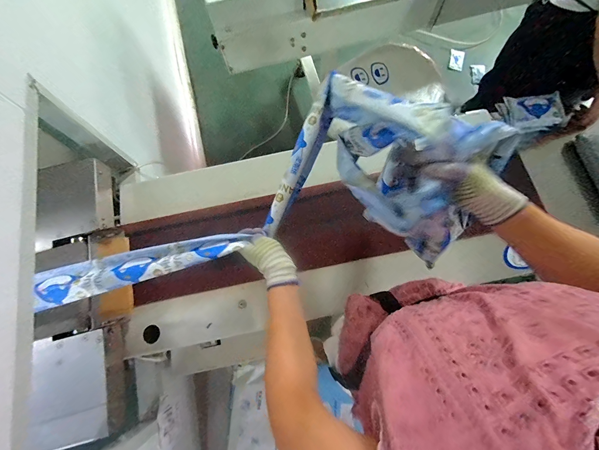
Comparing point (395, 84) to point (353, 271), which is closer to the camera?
point (353, 271)

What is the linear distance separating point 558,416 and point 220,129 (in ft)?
5.759

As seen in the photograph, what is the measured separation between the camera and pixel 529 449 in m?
0.157

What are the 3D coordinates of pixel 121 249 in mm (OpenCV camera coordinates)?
(-406, 56, 624)

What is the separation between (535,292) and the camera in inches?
10.95

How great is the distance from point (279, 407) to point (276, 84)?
163.7cm

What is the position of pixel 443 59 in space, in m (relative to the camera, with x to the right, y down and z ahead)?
(0.867, -1.000, 1.656)

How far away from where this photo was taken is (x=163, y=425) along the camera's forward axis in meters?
0.662

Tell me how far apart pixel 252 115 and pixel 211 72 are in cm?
36.1

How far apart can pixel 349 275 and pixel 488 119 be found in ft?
1.680

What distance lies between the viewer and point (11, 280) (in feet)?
1.351

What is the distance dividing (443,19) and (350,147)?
2.860ft

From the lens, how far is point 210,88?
1.645 meters

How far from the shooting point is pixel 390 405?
0.211 meters

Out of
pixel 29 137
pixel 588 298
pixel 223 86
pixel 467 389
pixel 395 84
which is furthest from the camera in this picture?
pixel 223 86

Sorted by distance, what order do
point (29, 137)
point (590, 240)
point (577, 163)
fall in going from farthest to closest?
point (577, 163)
point (29, 137)
point (590, 240)

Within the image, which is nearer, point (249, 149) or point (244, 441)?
point (244, 441)

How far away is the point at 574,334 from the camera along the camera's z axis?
203 mm

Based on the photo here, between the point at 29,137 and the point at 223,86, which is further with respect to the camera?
the point at 223,86

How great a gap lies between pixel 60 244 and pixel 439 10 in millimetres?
1300

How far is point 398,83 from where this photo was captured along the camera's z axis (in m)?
1.069

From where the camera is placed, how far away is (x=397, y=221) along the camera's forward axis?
392 millimetres

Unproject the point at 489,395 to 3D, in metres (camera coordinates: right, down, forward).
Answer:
(0.134, 0.120, 0.193)
